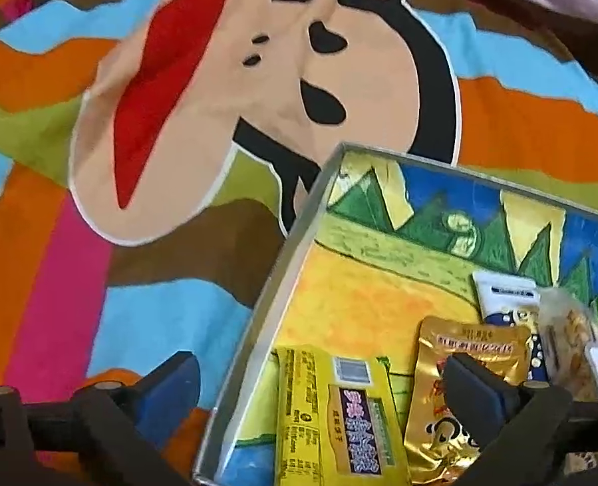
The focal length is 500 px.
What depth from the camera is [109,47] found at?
0.330 metres

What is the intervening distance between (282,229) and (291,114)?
9.7 cm

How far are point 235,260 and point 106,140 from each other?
118 millimetres

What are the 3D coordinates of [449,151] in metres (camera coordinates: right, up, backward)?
(0.116, 0.071, -0.366)

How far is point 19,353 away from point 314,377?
0.135m

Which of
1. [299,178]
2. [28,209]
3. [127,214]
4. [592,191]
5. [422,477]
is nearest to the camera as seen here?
[422,477]

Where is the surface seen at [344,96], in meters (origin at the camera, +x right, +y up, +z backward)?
(0.035, 0.114, -0.371)

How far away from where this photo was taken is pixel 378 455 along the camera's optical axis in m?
0.172

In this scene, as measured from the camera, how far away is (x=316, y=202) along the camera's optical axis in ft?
0.990

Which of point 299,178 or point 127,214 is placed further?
point 299,178

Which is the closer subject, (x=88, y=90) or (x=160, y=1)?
(x=88, y=90)

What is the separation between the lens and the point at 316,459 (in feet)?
0.544

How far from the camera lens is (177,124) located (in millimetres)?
308

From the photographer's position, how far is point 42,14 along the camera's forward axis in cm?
37.2

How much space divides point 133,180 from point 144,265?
0.202ft

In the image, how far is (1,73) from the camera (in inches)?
11.96

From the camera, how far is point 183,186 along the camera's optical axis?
0.951ft

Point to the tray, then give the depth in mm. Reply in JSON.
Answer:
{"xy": [252, 345], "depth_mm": 219}
